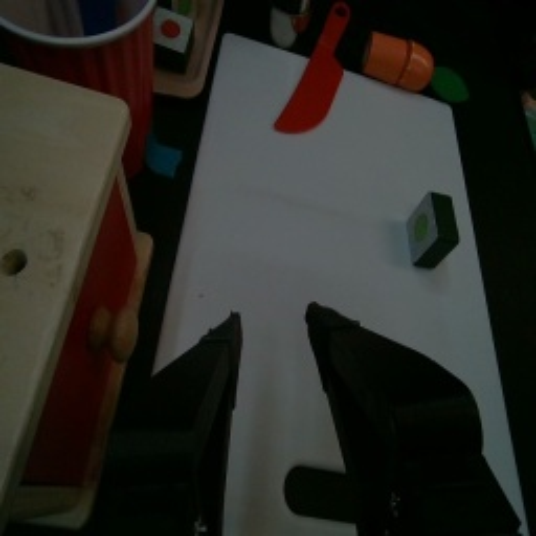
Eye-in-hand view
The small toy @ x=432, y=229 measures thirty-seven millimetres across.
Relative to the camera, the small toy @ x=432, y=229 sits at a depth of two hundred fifty-seven millimetres.
